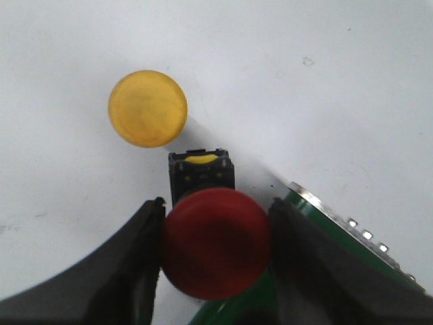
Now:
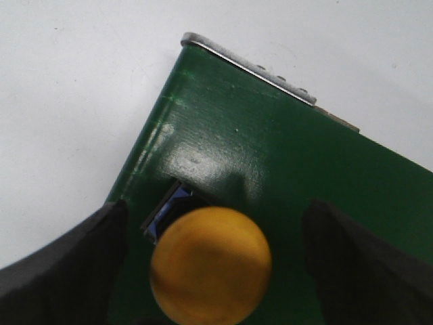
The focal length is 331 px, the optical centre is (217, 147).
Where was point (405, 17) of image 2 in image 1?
out of view
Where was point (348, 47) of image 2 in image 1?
[418, 177]
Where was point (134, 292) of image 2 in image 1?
out of view
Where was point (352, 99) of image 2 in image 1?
[410, 226]
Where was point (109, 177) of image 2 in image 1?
hidden
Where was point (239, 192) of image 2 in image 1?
out of view
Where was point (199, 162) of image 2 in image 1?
hidden
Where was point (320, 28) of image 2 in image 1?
[398, 155]
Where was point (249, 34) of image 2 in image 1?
[333, 152]
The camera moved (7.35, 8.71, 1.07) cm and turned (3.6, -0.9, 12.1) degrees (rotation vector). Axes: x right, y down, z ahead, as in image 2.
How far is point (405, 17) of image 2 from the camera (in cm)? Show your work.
Same point in image 1: out of view, so can't triangulate
Depth ≈ 28.1 cm
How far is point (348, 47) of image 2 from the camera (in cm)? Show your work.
Same point in image 1: (418, 177)
Lens distortion: small
Corrected for the turn = (418, 177) rotated by (-3.6, 0.9, -12.1) degrees = (430, 154)
Disparity in y = 154 - 47 = 107 px
Pixels from centre = 154 - 147 = 7 px
Depth = (focal length × move down - pixels from centre × move ahead) / disparity = (331 × 8.71 - 7 × 1.07) / 107 = (2883.01 - 7.49) / 107 = 2875.52 / 107 = 26.9 cm
